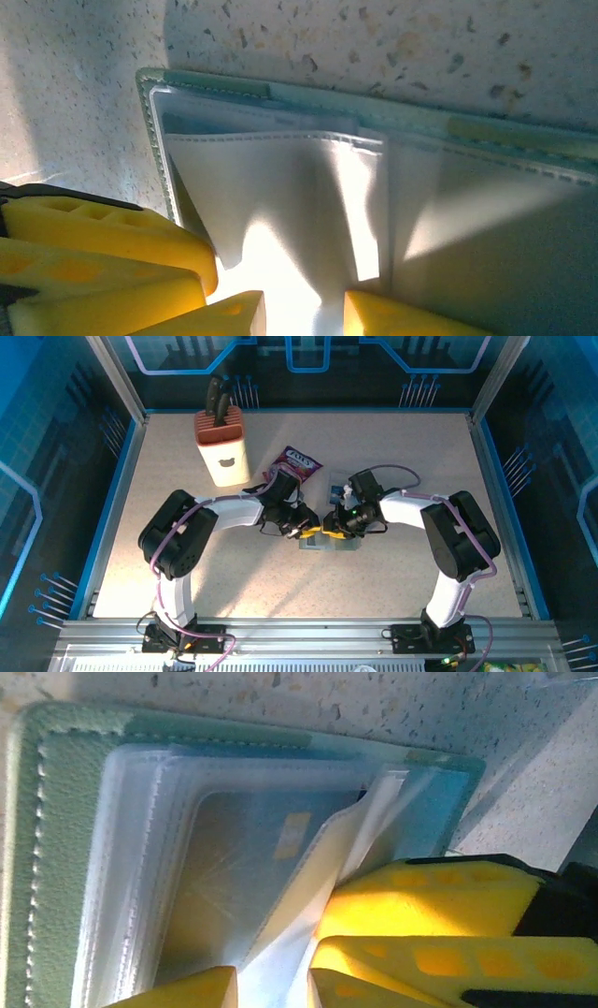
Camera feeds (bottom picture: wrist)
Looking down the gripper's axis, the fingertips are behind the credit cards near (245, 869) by 0.2 in.
